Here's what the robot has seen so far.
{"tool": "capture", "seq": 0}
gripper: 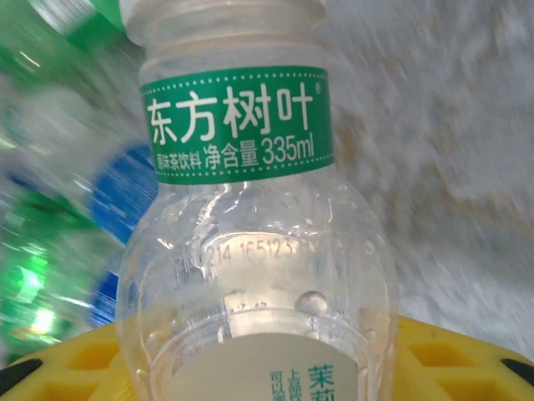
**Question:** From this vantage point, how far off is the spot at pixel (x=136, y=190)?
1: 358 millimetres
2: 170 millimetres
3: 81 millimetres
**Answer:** 2

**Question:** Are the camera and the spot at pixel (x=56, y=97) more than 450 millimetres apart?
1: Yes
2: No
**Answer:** 2

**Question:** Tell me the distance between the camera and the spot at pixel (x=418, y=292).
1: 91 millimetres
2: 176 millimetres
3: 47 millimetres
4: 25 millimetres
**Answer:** 2

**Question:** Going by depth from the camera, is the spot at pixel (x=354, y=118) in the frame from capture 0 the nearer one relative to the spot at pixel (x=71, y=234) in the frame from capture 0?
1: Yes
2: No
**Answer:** 1

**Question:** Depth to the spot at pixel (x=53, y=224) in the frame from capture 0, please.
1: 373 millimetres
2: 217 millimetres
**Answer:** 2

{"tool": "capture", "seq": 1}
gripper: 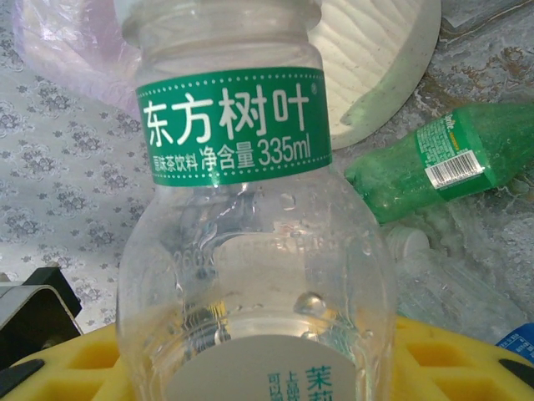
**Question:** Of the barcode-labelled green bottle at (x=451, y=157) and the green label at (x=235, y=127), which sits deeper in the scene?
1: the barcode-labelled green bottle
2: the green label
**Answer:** 1

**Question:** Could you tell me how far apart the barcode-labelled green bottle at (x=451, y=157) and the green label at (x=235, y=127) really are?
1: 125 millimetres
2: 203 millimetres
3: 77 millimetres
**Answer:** 2

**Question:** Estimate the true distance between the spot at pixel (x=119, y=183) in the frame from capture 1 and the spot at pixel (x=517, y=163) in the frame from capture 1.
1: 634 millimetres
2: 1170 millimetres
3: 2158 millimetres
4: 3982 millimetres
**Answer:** 1

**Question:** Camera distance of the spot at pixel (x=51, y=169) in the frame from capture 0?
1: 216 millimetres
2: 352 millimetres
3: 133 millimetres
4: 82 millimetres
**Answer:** 1

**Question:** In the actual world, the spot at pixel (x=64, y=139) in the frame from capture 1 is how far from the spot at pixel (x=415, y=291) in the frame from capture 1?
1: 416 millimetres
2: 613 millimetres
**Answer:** 2

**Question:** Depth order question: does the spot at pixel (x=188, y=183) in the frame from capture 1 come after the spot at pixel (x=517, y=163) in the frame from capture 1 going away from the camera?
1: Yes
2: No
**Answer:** 2

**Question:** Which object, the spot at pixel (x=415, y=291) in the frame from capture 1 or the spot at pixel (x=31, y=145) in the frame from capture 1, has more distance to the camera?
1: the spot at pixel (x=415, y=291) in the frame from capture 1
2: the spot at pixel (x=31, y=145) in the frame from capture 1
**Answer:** 2

